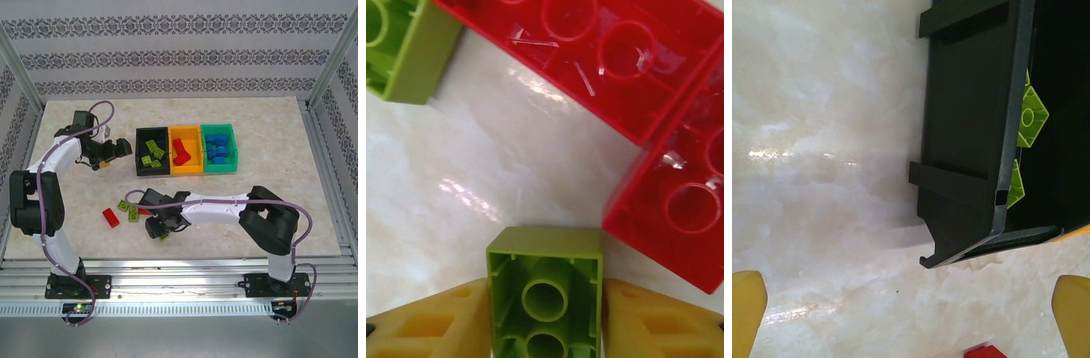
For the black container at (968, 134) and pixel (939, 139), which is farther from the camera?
I'd go with pixel (939, 139).
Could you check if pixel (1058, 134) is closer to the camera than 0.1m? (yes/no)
No.
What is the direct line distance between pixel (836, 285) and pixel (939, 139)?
Roughly 0.112m in a straight line.
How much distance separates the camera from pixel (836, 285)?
Depth: 0.184m.
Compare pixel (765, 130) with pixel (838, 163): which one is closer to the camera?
Pixel (765, 130) is the nearer one.
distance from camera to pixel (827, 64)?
Looks like 0.158m.
